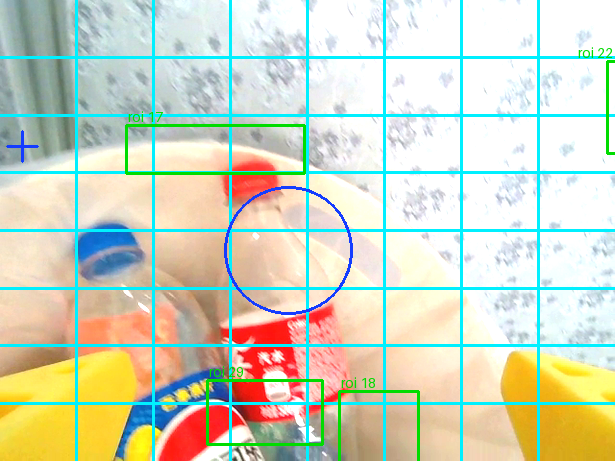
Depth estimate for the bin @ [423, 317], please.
9.3 inches
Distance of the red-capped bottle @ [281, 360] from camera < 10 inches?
yes
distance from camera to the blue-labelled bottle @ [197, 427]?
5.9 inches
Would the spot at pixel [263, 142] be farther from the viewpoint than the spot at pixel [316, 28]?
yes
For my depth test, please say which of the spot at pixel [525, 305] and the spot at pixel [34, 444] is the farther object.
the spot at pixel [525, 305]
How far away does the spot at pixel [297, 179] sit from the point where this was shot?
9.0 inches
